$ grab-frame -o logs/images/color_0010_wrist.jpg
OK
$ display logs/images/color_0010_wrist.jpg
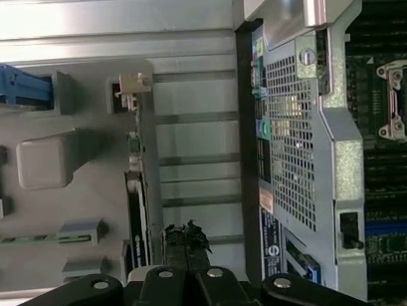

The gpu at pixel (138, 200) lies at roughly 11.5 inches from the camera.
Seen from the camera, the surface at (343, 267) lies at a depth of 8.7 inches.
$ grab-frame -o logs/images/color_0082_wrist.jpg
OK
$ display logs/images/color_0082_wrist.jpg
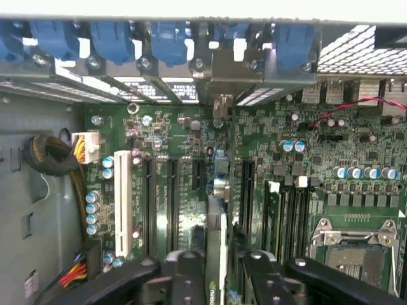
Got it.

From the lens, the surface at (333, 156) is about 8.1 inches away.
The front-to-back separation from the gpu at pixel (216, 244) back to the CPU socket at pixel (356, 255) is 3.0 inches.
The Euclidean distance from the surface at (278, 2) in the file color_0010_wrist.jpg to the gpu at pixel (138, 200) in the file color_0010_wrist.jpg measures 6.6 inches.
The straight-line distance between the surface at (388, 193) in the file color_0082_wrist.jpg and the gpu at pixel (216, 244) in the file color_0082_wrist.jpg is 6.6 inches.
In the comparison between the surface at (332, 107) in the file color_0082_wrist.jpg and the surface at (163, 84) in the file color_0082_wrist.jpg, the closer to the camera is the surface at (163, 84) in the file color_0082_wrist.jpg.
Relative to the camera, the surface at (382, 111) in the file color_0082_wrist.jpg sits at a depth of 6.9 inches.
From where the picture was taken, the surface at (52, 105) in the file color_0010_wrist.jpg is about 12.3 inches away.
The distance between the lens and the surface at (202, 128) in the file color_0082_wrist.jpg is 8.1 inches.
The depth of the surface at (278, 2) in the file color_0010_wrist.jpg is 10.0 inches.
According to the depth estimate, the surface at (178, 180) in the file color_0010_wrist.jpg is 14.9 inches from the camera.
